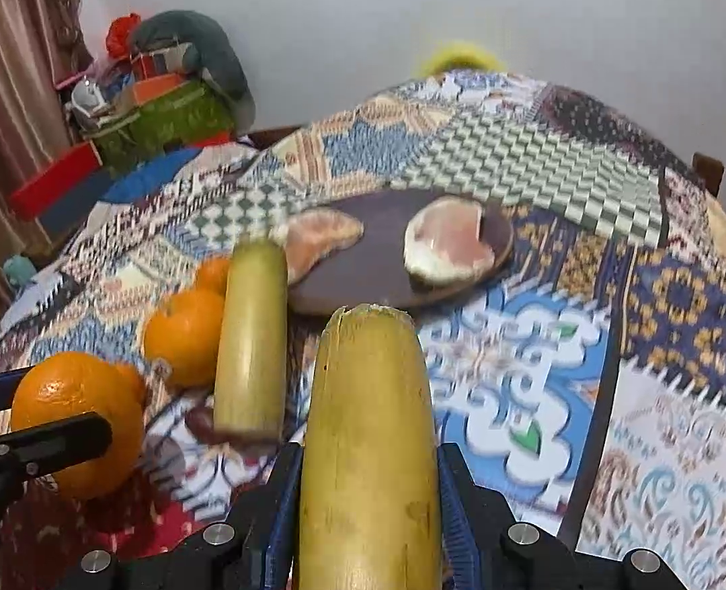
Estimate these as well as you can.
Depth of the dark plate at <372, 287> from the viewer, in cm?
Its depth is about 27.0 cm.

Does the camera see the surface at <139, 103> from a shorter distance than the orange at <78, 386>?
No

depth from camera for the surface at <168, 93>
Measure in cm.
The depth is 135.8 cm.

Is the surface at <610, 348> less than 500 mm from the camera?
Yes

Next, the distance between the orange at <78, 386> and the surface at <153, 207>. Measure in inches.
About 13.4 in, straight-line.

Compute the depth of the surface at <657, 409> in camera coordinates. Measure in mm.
Roughly 169 mm.

